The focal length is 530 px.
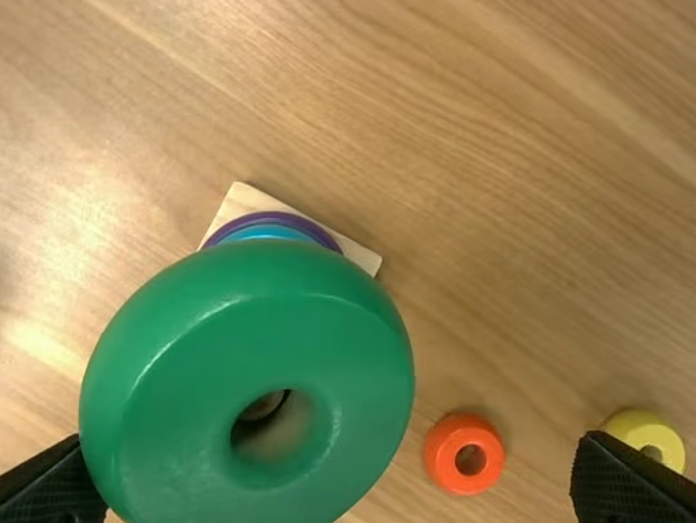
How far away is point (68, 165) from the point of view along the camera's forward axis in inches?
10.39

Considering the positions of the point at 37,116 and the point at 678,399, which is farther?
the point at 678,399

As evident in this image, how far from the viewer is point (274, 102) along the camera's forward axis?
0.903ft

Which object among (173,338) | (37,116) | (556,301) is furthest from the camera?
(556,301)

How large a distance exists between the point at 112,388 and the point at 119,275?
0.704 feet

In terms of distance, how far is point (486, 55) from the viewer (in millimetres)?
288

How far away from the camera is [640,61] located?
0.299m

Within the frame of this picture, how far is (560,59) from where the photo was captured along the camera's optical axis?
293mm

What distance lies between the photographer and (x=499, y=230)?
11.60 inches

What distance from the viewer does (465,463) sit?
29.0 cm

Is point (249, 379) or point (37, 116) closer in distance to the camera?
point (249, 379)

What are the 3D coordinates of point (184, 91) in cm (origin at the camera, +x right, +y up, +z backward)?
(-8.4, 8.7, -26.9)

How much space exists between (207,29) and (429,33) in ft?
0.380

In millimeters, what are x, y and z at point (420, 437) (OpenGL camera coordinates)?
(40, -99, -296)

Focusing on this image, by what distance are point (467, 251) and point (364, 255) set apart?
0.063 m

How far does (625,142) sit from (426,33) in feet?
0.421

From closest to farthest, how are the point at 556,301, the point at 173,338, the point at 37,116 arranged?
the point at 173,338 → the point at 37,116 → the point at 556,301

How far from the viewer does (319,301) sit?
0.078 metres

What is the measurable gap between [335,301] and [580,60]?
278mm

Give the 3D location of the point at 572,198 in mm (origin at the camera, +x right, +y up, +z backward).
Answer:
(126, 35, -299)

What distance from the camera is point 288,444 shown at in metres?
0.089

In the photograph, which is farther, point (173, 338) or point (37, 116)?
point (37, 116)

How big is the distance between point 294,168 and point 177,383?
0.215m
